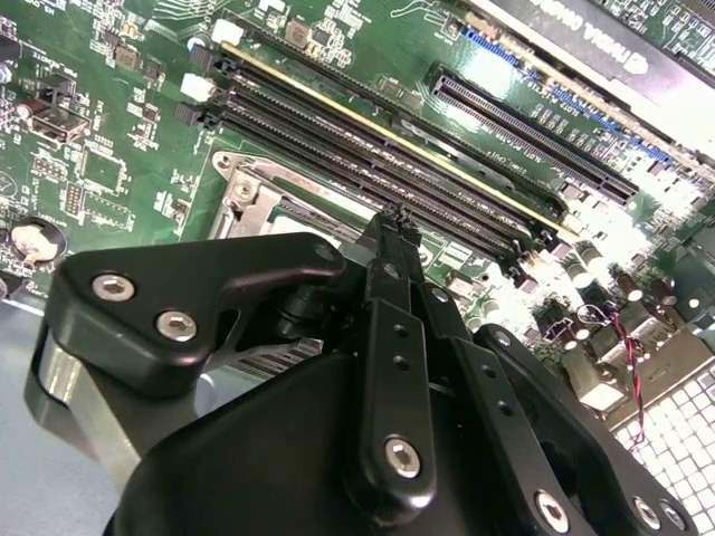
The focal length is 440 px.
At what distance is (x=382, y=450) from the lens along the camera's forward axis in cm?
6.3

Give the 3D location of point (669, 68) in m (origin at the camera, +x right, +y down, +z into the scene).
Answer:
(0.065, -0.041, 0.090)

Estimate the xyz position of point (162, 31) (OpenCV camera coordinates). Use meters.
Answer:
(-0.069, -0.083, 0.155)

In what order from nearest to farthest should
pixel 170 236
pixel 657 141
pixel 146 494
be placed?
pixel 146 494, pixel 657 141, pixel 170 236

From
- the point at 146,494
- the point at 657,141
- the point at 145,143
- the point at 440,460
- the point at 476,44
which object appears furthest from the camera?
the point at 145,143

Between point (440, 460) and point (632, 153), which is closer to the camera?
point (440, 460)

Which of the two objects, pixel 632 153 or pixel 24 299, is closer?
pixel 632 153

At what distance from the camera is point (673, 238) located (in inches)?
7.44

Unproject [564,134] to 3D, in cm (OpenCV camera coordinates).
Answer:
(7.9, -5.0, 16.7)

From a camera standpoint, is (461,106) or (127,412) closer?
(127,412)

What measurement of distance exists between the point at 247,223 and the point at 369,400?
13.2 centimetres

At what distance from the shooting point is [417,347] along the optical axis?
0.296ft

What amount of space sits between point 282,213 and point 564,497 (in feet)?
0.478

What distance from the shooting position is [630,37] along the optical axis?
8.8cm

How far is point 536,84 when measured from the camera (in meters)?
0.157

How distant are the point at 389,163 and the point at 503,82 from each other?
0.164 ft

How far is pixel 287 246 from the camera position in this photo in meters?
0.107

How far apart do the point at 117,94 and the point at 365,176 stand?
10.1 cm

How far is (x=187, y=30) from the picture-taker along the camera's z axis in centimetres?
15.4

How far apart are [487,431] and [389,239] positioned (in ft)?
0.250

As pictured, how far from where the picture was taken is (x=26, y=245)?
202 mm

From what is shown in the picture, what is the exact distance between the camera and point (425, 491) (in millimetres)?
61

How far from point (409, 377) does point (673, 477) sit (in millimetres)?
164
